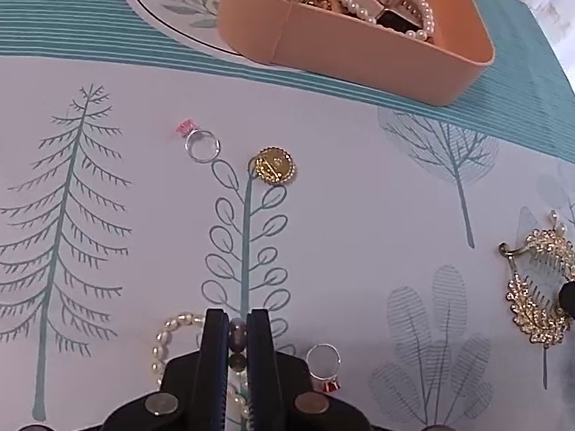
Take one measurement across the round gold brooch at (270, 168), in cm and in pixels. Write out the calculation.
Physical size ≈ 2.2 cm
Edges: (253, 175), (293, 159)
Apparent size = √((293 − 253)² + (175 − 159)²) = 43 px
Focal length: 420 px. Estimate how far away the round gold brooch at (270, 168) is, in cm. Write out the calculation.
Distance = focal length × physical size ÷ apparent size = 420 × 2.2 ÷ 43 = 21.5 cm
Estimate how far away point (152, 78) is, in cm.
21.7
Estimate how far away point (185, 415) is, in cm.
7.7
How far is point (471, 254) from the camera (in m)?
0.211
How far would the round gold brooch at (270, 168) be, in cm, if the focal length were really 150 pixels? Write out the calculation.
Distance = focal length × physical size ÷ apparent size = 150 × 2.2 ÷ 43 = 7.7 cm
